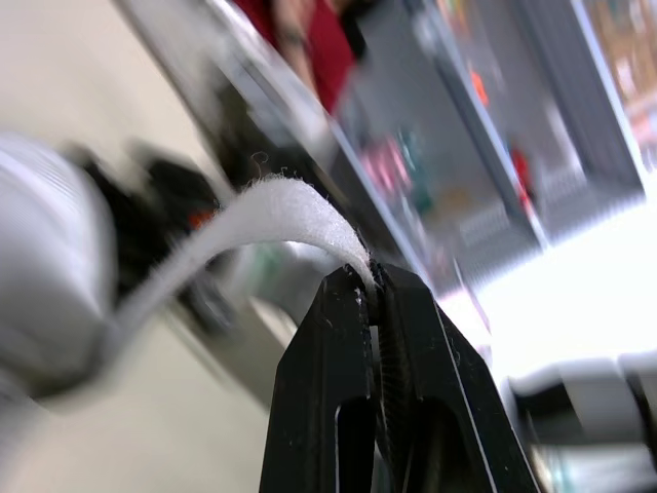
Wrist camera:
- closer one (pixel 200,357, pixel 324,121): pixel 324,121
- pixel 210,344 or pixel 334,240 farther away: pixel 210,344
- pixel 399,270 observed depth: 87 mm
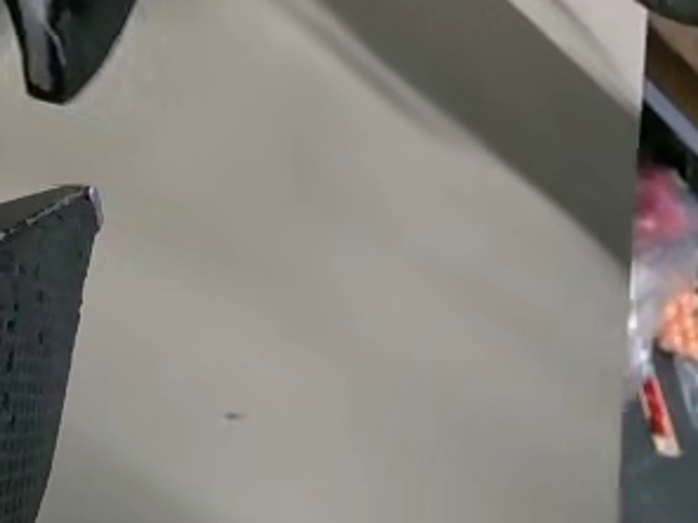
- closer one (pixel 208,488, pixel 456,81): pixel 208,488
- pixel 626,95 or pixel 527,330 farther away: pixel 626,95
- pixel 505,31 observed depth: 268 mm
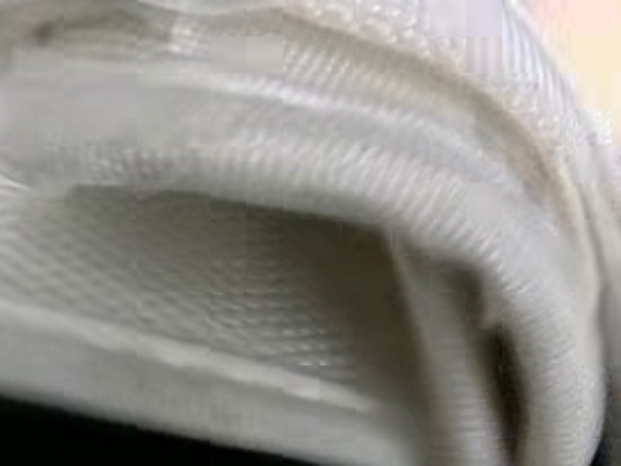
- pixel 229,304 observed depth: 71 mm
